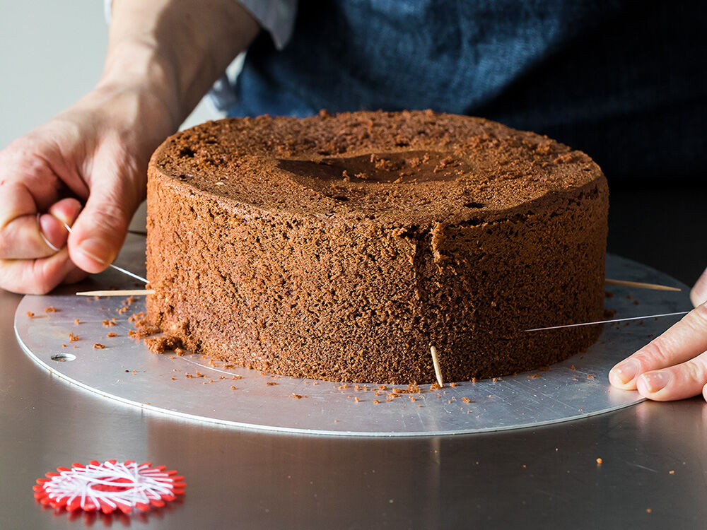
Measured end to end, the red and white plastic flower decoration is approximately 2.1 in.
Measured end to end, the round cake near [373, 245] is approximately 7.5 in.
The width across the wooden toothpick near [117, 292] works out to 0.1 in.
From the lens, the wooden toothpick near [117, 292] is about 24.6 in away.
